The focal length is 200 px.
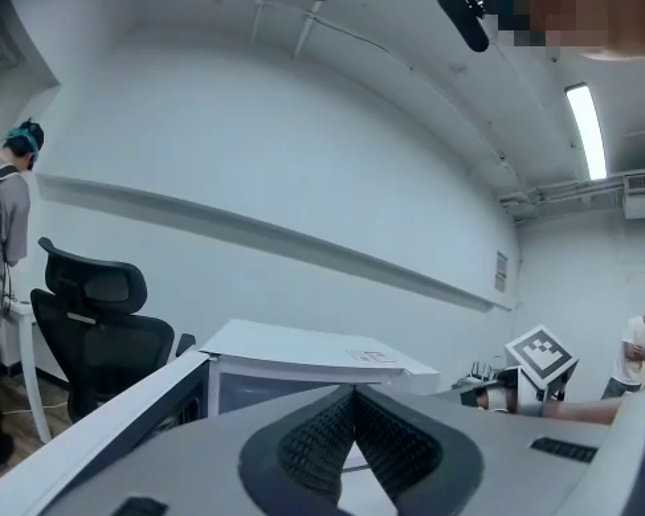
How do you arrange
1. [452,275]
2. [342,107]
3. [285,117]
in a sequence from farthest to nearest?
[452,275] > [342,107] > [285,117]

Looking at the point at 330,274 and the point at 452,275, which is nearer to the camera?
the point at 330,274

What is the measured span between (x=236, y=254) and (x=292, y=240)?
1.290ft

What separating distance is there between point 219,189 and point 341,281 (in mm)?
1045

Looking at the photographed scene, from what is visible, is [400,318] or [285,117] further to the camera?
[400,318]

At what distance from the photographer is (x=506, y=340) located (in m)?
2.339

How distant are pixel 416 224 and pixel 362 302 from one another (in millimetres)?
844

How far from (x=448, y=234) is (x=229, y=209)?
1.915 m

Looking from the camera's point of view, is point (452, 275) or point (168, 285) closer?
point (168, 285)

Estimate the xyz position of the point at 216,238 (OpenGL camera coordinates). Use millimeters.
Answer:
(-702, 139, -1287)

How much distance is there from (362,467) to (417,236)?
5.538 ft

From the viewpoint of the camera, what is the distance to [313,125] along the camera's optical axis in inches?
56.51

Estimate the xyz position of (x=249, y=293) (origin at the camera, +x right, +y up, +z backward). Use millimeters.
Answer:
(-493, -227, -1312)

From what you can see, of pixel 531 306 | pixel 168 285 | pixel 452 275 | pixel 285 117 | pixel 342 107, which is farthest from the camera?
pixel 531 306

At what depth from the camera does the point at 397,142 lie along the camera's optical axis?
5.568ft

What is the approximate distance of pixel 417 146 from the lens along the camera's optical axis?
1785 millimetres

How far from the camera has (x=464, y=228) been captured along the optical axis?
190.3cm

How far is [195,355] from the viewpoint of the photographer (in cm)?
23.0

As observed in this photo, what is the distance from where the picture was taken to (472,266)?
6.205 ft

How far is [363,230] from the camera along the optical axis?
4.809 feet

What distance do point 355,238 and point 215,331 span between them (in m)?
1.154

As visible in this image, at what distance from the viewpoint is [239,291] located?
129.2 centimetres

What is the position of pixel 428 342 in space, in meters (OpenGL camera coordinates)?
(1.083, -0.853, -1.751)
